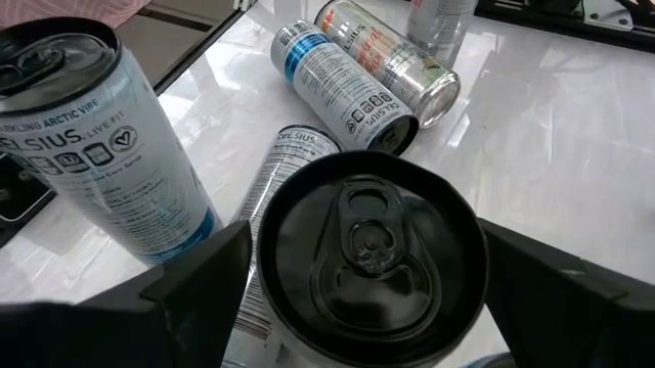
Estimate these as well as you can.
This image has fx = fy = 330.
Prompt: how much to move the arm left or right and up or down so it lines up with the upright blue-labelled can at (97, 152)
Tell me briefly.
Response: 9.5cm left and 2.3cm up.

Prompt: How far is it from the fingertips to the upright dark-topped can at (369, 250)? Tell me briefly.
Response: Looks like 3.1cm.

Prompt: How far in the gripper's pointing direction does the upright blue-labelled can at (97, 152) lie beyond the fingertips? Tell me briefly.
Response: 2.1cm more.

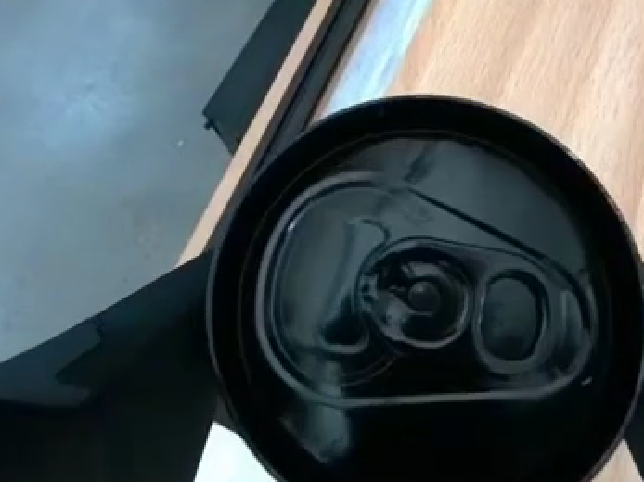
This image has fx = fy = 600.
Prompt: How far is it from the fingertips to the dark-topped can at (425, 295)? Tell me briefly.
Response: Looks like 3.5cm.

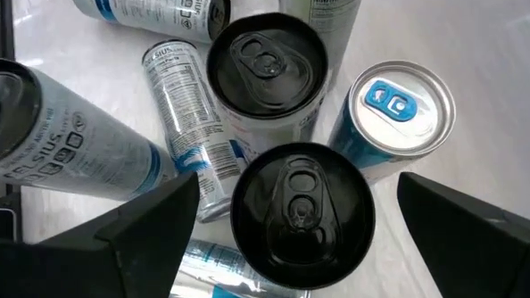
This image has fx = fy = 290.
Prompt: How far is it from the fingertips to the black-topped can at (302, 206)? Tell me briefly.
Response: Looks like 0.7cm.

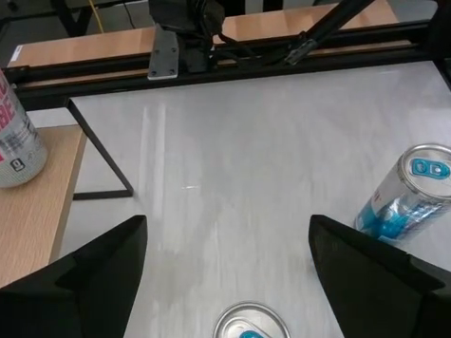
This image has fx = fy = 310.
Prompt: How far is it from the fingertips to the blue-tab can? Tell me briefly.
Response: Looks like 20.5cm.

